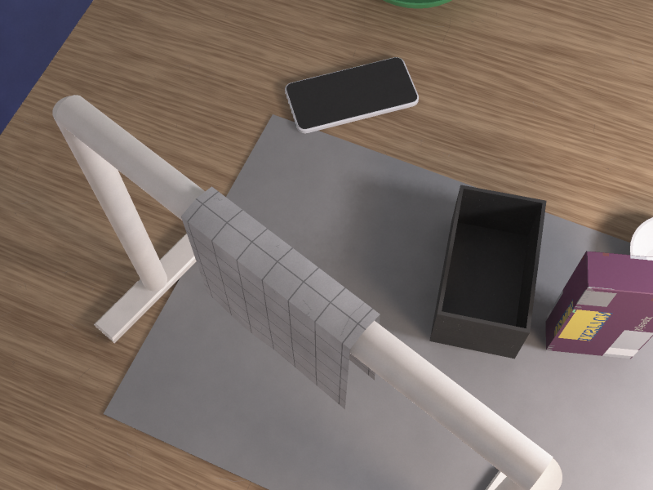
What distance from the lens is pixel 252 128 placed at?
1027 mm

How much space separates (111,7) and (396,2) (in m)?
0.385

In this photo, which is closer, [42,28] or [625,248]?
[625,248]

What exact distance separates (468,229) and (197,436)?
38.0cm

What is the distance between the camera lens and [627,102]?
1.035 m

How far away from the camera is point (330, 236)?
3.135 ft

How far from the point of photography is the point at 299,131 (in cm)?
101.6

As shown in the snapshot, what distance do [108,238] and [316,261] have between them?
245 mm

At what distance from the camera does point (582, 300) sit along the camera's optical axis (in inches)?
30.08

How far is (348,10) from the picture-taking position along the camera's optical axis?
3.639ft

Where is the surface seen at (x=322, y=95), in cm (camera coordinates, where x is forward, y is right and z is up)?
(103.4, -0.6, 18.6)

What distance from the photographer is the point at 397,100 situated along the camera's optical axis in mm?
1029

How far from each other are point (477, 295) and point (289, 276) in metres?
0.414

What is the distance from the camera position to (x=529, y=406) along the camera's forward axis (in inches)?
33.98

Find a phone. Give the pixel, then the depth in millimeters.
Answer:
(351, 95), 1034 millimeters

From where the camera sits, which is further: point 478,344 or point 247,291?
point 478,344

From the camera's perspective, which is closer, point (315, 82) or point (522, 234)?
point (522, 234)

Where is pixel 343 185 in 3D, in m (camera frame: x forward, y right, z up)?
(0.985, 0.020, 0.071)
